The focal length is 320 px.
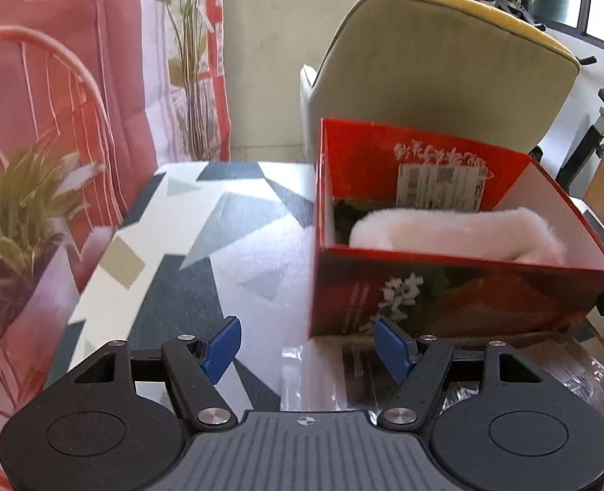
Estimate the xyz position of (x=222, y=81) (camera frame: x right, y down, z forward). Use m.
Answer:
(-0.211, -0.435, 0.738)

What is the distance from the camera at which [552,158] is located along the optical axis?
3.073ft

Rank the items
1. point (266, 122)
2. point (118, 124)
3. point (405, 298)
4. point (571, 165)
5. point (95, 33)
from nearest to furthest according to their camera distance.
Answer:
1. point (405, 298)
2. point (95, 33)
3. point (118, 124)
4. point (571, 165)
5. point (266, 122)

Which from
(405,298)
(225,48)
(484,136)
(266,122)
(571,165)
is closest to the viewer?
(405,298)

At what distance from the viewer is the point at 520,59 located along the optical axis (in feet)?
1.008

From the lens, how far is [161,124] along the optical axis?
49.2 centimetres

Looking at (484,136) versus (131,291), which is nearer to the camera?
(131,291)

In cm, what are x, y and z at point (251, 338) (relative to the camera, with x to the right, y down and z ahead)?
(-4.8, 8.7, 28.4)

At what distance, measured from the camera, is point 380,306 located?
225 millimetres

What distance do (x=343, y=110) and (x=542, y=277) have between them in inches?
15.21

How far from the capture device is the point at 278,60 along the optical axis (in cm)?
138.6

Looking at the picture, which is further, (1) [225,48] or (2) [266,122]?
(2) [266,122]

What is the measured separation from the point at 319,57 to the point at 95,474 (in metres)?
1.686

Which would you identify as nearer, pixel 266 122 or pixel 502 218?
pixel 502 218

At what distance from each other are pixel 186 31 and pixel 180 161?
270 mm

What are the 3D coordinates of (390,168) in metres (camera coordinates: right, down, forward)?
(0.113, -0.099, 0.385)

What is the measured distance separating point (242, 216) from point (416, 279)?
0.271 m

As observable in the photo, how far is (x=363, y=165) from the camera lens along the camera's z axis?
1.270 feet

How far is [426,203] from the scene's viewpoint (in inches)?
16.21

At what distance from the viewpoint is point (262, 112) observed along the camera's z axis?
1580 millimetres

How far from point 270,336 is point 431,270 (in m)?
0.162

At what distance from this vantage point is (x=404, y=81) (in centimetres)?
38.7

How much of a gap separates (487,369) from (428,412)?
26 millimetres
